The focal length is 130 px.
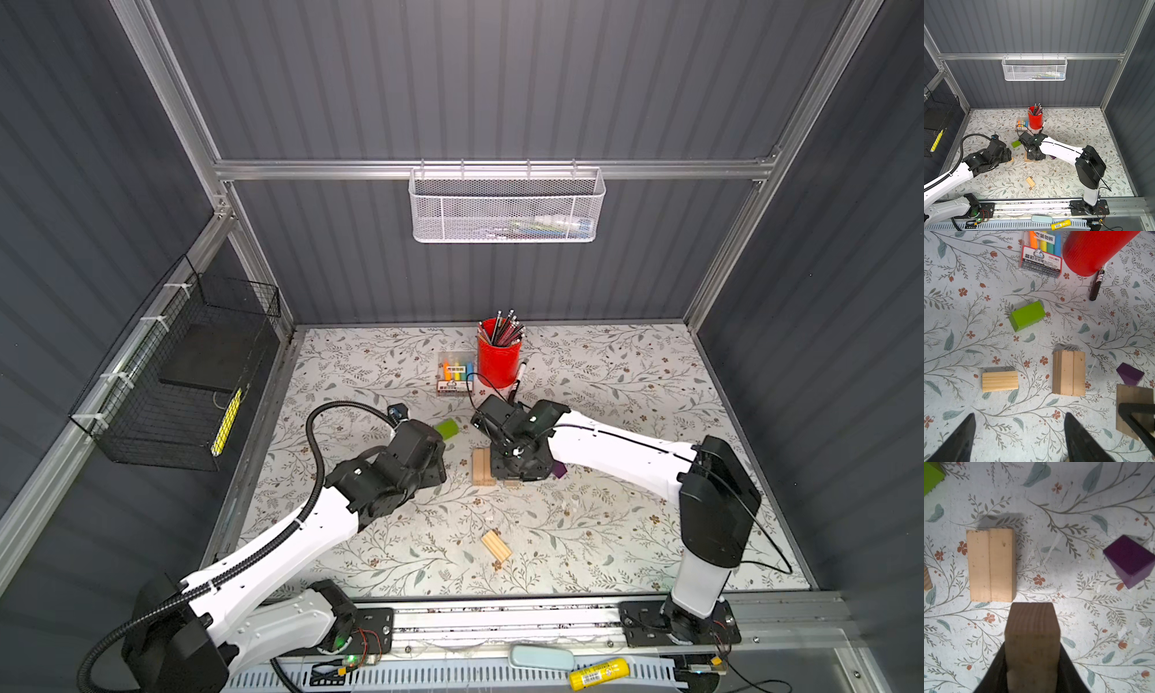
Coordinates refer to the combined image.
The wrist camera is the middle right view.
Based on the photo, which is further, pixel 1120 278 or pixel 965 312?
pixel 1120 278

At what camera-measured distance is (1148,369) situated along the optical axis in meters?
0.360

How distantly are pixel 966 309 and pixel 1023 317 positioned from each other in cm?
10.7

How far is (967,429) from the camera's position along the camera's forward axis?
0.074 meters

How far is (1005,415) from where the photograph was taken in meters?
0.217

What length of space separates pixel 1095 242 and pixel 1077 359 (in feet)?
0.700

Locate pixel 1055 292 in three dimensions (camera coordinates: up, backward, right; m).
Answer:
(0.114, -0.304, 0.035)

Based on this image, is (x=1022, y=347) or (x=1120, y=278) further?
(x=1120, y=278)

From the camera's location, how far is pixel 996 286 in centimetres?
25.4

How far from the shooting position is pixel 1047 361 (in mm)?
265

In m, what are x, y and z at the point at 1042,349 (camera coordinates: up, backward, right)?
(-0.006, -0.266, 0.004)

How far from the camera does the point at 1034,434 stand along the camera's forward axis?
0.751 ft

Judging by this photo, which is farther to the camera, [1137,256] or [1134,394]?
[1137,256]

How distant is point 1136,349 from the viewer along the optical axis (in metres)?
0.360

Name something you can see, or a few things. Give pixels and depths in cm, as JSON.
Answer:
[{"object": "black pen", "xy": [1096, 285], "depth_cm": 33.3}, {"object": "lime-green block", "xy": [1027, 316], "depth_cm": 23.5}, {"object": "grooved pale block", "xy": [1000, 381], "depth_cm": 21.0}]

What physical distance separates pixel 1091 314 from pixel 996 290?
22.2cm

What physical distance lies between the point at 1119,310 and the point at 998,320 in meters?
0.306

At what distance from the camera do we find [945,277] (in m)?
0.219
